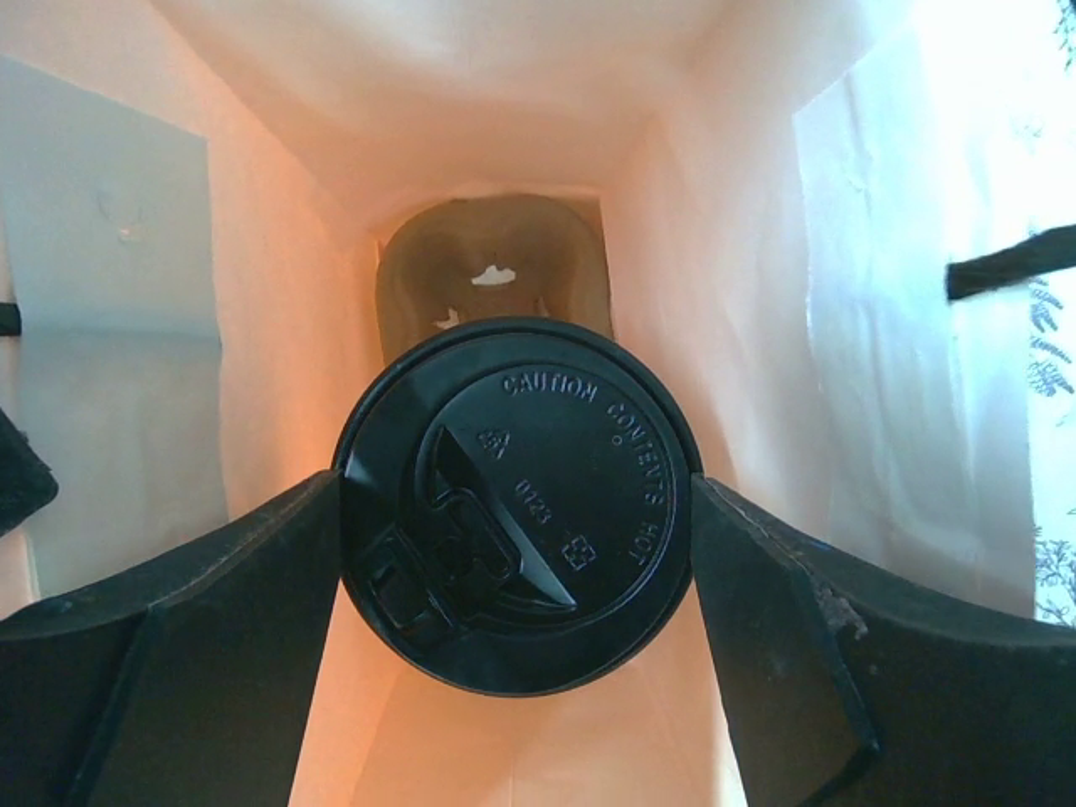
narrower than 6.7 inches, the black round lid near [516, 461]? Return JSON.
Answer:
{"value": true}
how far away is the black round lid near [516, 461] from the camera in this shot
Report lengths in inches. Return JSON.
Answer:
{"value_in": 5.7}
